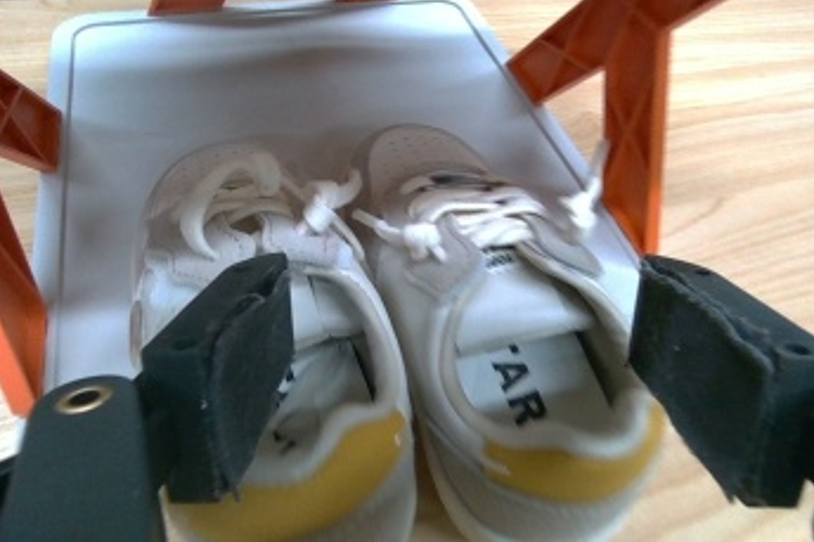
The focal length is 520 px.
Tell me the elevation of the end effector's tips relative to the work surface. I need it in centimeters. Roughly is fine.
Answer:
8 centimeters
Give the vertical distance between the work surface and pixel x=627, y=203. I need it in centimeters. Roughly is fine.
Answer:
2 centimeters
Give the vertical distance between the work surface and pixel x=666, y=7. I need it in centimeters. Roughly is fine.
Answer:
9 centimeters
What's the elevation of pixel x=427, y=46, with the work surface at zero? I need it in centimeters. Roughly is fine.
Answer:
0 centimeters
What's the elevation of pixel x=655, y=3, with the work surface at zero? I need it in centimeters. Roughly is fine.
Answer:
9 centimeters
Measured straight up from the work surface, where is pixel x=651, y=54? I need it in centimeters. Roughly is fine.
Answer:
7 centimeters
